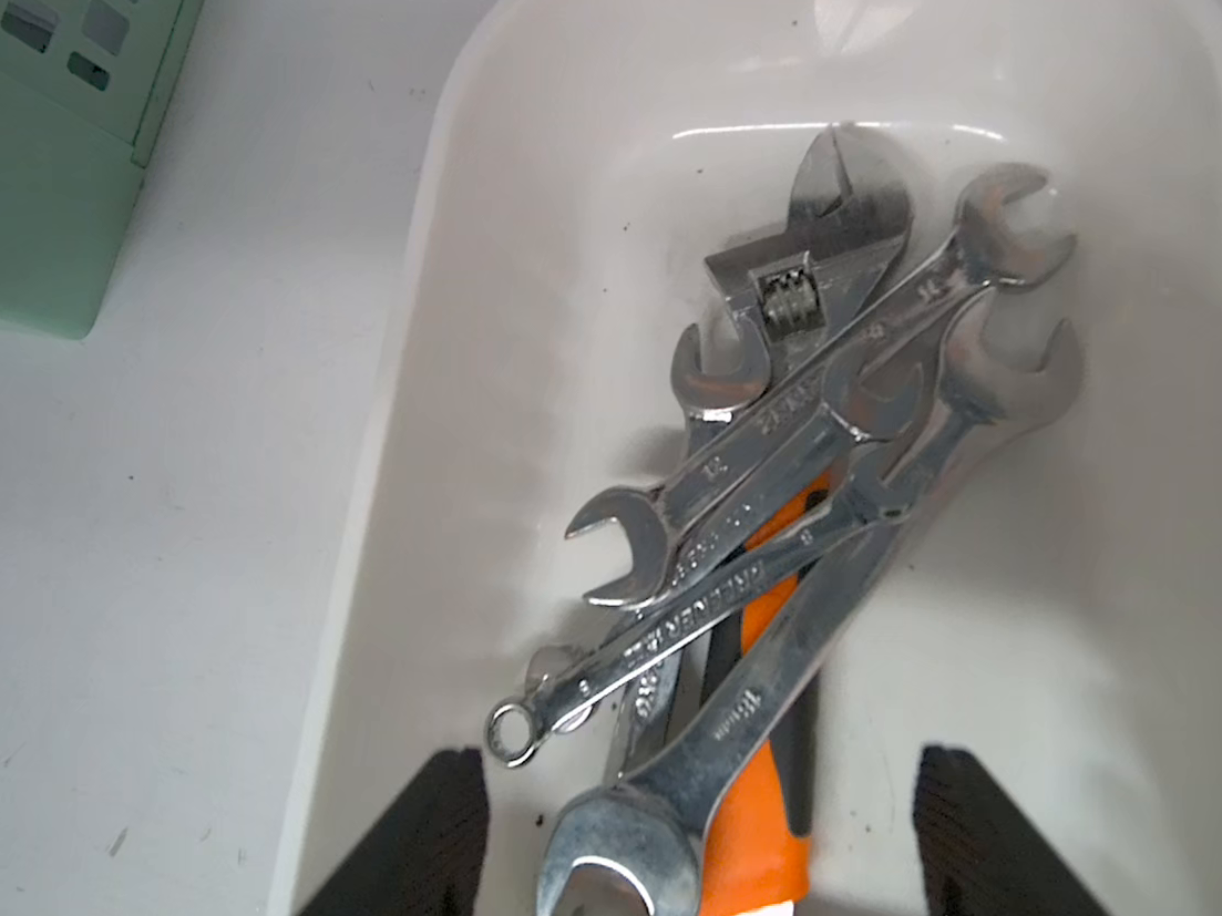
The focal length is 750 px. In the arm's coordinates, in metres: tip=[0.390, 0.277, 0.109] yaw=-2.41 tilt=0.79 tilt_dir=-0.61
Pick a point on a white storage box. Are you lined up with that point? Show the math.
White storage box: pixel (1148, 681)
Spot straight below the gripper: (769, 710)
Gap right in the image ≈ 0.081 m
Gap up in the image ≈ 0.006 m
Image right, in the arm's axes = (cos(yaw), sin(yaw)) = (cos(-2.41), sin(-2.41)) = (-0.744, -0.668)
Image up, in the arm's axes = (-sin(yaw), cos(yaw)) = (0.668, -0.744)
Move = gap right × image right + gap up × image up = 0.081 × (-0.744, -0.668) + 0.006 × (0.668, -0.744) = (-0.056, -0.059) m
Target = tip + move = (0.390, 0.277) + (-0.056, -0.059) = (0.334, 0.218) m
Length of the move = √((-0.056)² + (-0.059)²) = 0.081 m
Lined up (within 0.02 m)? 0.081 ≥ 0.02, so no
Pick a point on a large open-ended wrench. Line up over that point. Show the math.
Large open-ended wrench: pixel (615, 864)
Spot straight below the gripper: (769, 710)
Gap right in the image ≈ -0.035 m
Gap up in the image ≈ -0.030 m
Image right, in the arm's axes = (cos(yaw), sin(yaw)) = (cos(-2.41), sin(-2.41)) = (-0.744, -0.668)
Image up, in the arm's axes = (-sin(yaw), cos(yaw)) = (0.668, -0.744)
Move = gap right × image right + gap up × image up = -0.035 × (-0.744, -0.668) + (-0.030) × (0.668, -0.744) = (0.006, 0.046) m
Target = tip + move = (0.390, 0.277) + (0.006, 0.046) = (0.396, 0.323) m
Length of the move = √(0.006² + 0.046²) = 0.046 m
Lined up before moving (within 0.02 m)? 0.046 ≥ 0.02, so no
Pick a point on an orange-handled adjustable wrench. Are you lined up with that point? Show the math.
Orange-handled adjustable wrench: pixel (825, 244)
Spot straight below the gripper: (769, 710)
Gap right in the image ≈ 0.017 m
Gap up in the image ≈ 0.107 m
Image right, in the arm's axes = (cos(yaw), sin(yaw)) = (cos(-2.41), sin(-2.41)) = (-0.744, -0.668)
Image up, in the arm's axes = (-sin(yaw), cos(yaw)) = (0.668, -0.744)
Move = gap right × image right + gap up × image up = 0.017 × (-0.744, -0.668) + 0.107 × (0.668, -0.744) = (0.059, -0.091) m
Target = tip + move = (0.390, 0.277) + (0.059, -0.091) = (0.449, 0.186) m
Length of the move = √(0.059² + (-0.091)²) = 0.108 m
Lined up (within 0.02 m)? 0.108 ≥ 0.02, so no
